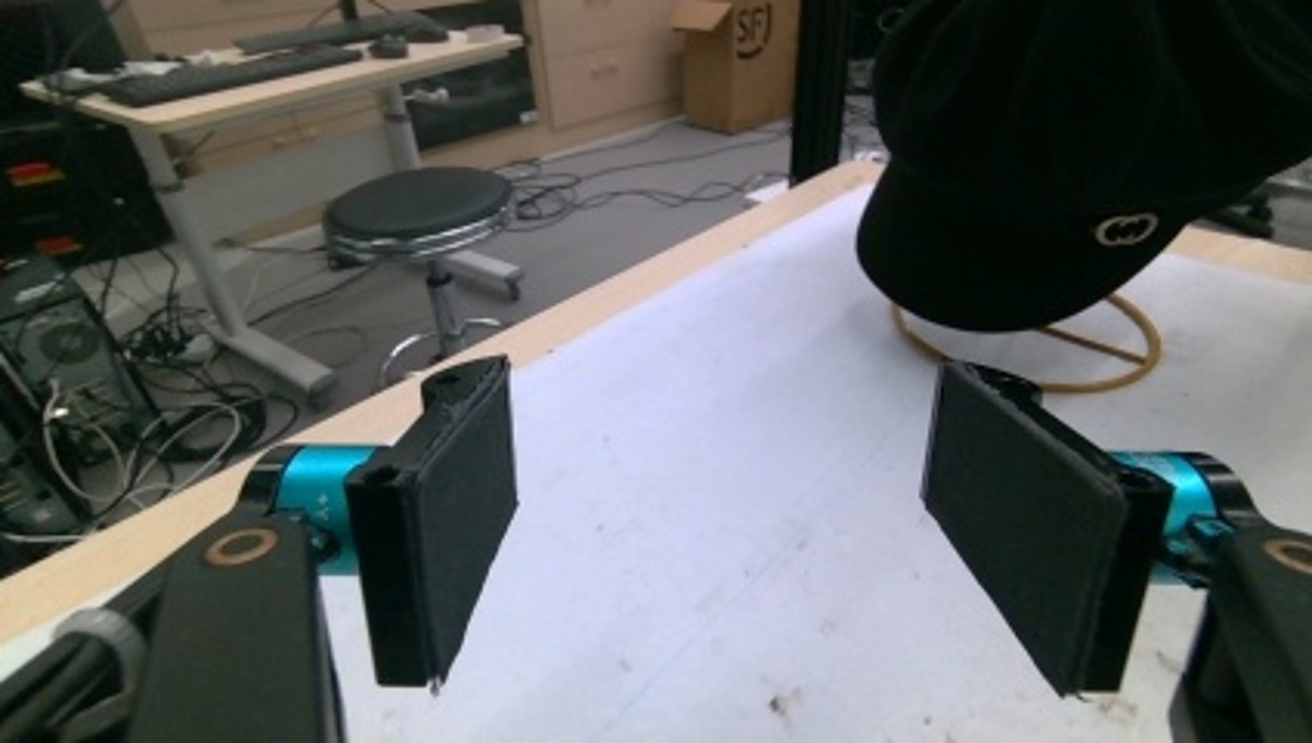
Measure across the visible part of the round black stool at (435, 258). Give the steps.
Physical size ≈ 30.0 cm
Endpoints: (402, 175), (464, 330)
Apparent size = √((464 - 402)² + (330 - 175)²) = 167 px
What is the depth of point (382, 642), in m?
0.07
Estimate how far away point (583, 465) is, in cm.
34.5
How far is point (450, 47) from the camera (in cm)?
144.9
